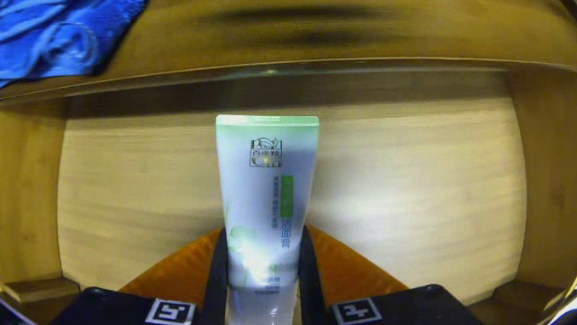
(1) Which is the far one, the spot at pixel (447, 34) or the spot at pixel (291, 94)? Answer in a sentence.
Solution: Out of the spot at pixel (447, 34) and the spot at pixel (291, 94), the one further from the camera is the spot at pixel (291, 94).
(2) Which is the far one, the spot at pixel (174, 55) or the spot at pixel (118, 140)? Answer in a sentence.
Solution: Out of the spot at pixel (174, 55) and the spot at pixel (118, 140), the one further from the camera is the spot at pixel (118, 140).
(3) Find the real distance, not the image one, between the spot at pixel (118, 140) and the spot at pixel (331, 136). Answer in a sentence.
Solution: The estimated distance from the spot at pixel (331, 136) to the spot at pixel (118, 140) is 208 millimetres.
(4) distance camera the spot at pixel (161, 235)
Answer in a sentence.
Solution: In camera coordinates, the spot at pixel (161, 235) has a depth of 230 millimetres.
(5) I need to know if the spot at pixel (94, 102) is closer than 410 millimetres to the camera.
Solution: Yes.
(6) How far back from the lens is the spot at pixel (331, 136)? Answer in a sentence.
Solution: The z-distance from the camera to the spot at pixel (331, 136) is 231 millimetres.
